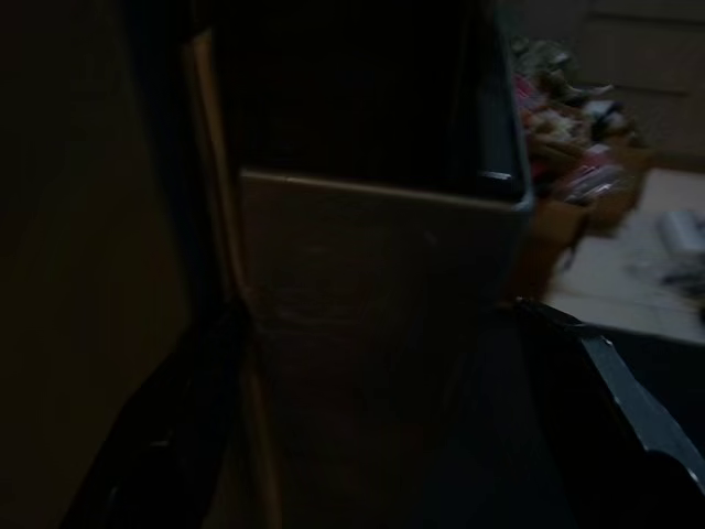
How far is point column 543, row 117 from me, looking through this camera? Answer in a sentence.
Measured from the camera, point column 543, row 117 is 106.1 cm away.
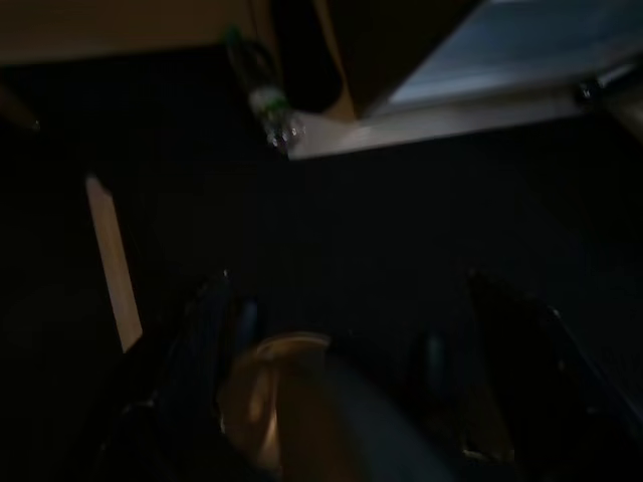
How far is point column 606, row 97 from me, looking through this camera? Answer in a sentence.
Measured from the camera, point column 606, row 97 is 83.5 cm away.
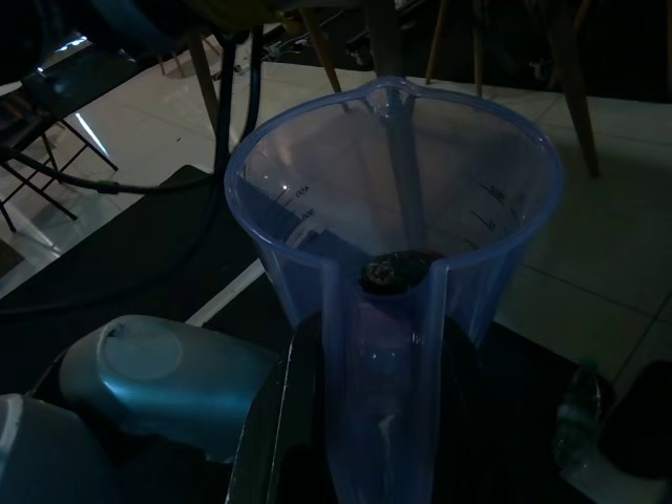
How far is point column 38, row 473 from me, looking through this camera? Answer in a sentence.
Measured from the camera, point column 38, row 473 is 22.9 cm away.
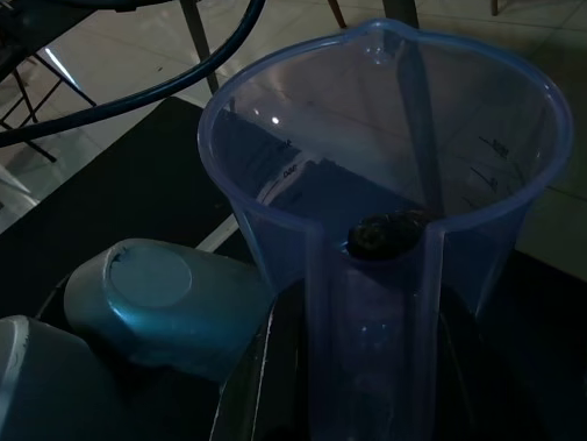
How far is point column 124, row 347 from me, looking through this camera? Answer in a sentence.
Measured from the camera, point column 124, row 347 is 29.6 cm away.
